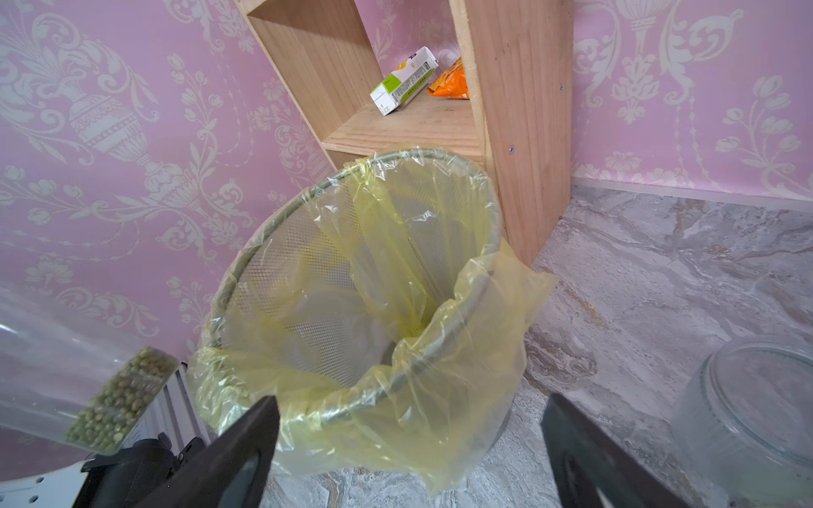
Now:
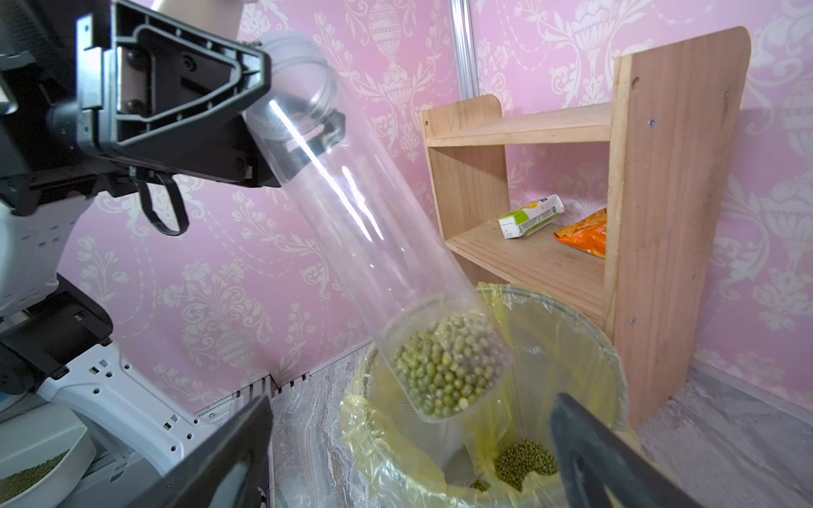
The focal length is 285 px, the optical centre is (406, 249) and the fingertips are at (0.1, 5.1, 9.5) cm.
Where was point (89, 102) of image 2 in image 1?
out of view
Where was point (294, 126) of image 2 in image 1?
out of view
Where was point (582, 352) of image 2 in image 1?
[459, 193]
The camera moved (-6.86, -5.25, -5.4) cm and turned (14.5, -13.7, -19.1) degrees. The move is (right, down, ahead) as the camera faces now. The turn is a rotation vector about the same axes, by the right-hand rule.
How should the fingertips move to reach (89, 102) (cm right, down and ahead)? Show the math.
Match in image 1: out of view, so can't triangulate
Estimated depth ≈ 12.4 cm
Right of the camera ≈ -13.9 cm
Down from the camera ≈ -6.0 cm
Offset = (right, down, depth) - fingertips = (-13.9, -6.0, 12.4) - (0.1, 5.1, 9.5) = (-14.0, -11.1, 2.9) cm
Between the fingers? no
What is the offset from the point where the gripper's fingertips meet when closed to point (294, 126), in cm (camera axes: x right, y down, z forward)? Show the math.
Match in image 1: out of view, so can't triangulate
Estimated depth ≈ 13.4 cm
Right of the camera ≈ -5.3 cm
Down from the camera ≈ -5.4 cm
Offset = (right, down, depth) - fingertips = (-5.3, -5.4, 13.4) - (0.1, 5.1, 9.5) = (-5.4, -10.5, 3.9) cm
Between the fingers? no
